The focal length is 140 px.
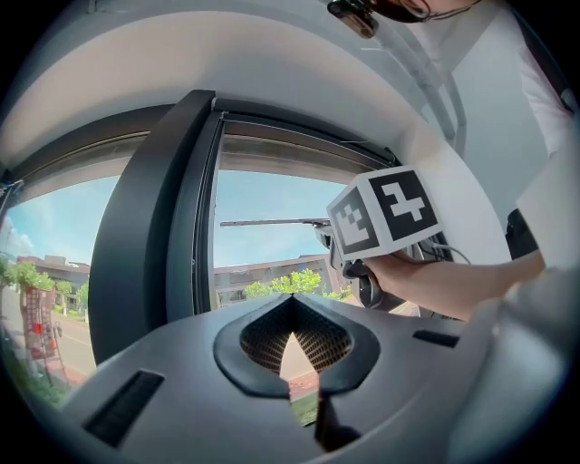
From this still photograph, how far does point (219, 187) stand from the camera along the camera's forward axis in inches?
16.15

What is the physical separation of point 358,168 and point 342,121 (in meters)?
0.250

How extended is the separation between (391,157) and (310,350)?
2.757 feet

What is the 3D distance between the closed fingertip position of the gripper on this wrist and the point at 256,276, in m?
0.302

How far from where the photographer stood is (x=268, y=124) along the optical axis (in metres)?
0.323

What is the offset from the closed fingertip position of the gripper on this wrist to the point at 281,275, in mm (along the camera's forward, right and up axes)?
(294, -38, -93)

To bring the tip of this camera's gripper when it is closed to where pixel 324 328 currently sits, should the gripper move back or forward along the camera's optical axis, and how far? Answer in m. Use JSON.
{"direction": "back", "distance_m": 0.041}

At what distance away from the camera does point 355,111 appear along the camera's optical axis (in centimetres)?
41.6

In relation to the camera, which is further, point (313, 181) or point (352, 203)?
point (313, 181)

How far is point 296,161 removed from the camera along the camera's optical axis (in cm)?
53.5

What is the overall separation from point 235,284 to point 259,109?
0.498 metres

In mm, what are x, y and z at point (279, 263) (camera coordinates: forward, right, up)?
(413, -36, -111)

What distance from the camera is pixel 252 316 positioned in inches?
2.70

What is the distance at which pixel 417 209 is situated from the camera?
3.28 inches

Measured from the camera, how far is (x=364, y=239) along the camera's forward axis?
100 mm

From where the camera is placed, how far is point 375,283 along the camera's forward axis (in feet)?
0.474

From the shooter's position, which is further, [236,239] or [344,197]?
[236,239]

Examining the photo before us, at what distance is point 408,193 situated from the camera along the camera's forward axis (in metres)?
0.086

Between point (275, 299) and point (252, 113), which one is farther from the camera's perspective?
point (252, 113)

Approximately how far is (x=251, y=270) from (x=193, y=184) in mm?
276

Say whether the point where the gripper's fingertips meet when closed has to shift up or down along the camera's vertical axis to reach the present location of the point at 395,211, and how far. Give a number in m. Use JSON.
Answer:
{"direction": "up", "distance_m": 0.065}

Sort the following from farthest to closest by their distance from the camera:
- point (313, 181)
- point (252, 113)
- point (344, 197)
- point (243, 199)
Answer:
point (313, 181), point (243, 199), point (252, 113), point (344, 197)

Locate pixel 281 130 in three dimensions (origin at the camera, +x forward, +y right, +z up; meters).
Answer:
(0.349, -0.029, 0.281)

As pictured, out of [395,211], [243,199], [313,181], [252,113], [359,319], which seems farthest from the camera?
[313,181]

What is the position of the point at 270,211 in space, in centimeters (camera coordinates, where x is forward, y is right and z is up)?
(45.3, -6.9, 5.3)

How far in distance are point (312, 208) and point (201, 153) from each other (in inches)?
15.88

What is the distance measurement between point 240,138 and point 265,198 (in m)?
0.220
